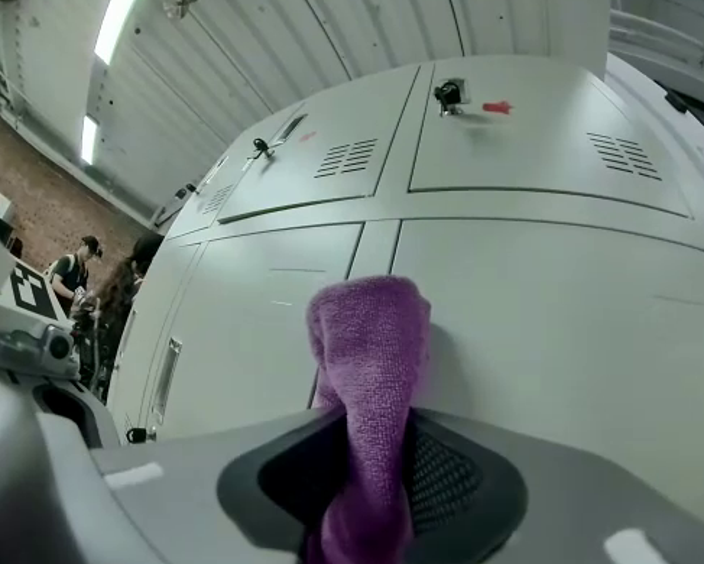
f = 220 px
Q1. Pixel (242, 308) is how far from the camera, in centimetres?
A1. 20.2 cm.

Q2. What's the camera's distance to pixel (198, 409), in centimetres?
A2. The camera is 17.4 cm from pixel (198, 409).

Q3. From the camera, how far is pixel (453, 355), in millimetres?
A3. It's 107 mm away.

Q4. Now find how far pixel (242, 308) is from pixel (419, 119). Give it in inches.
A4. Just about 11.6 in.

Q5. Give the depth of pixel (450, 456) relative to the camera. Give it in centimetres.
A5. Roughly 5.5 cm from the viewpoint.

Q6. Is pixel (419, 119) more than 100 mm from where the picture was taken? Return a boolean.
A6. True

